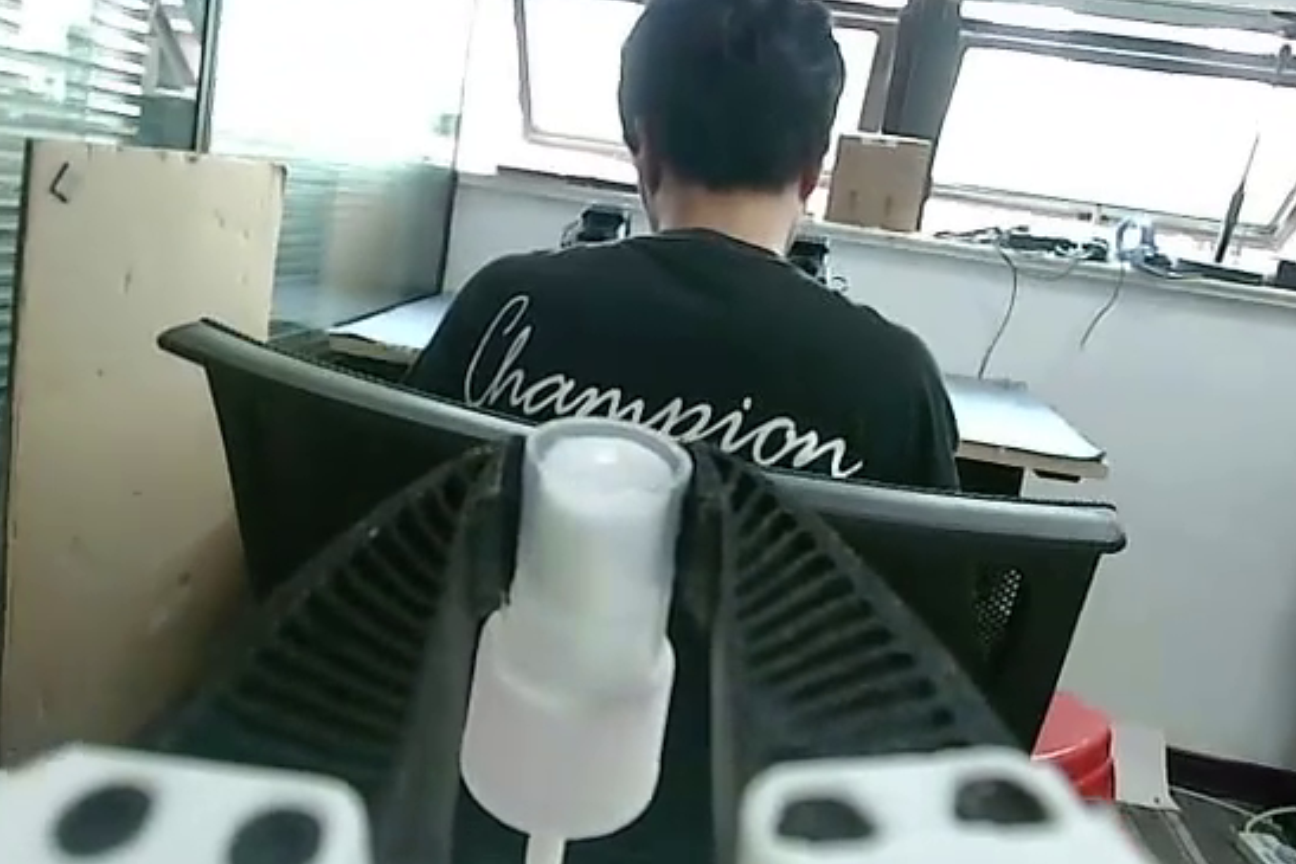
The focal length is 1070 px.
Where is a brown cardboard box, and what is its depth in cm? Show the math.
Position in the image: (880, 183)
Endpoints: (873, 225), (884, 136)
Apparent size = √((884 - 873)² + (225 - 136)²) = 90 px
Physical size ≈ 17.6 cm
Depth = focal length · physical size / apparent size = 1070 · 17.6 / 90 = 209.2 cm
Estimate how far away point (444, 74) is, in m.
1.926
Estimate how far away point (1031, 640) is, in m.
0.511
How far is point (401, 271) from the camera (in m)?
1.891
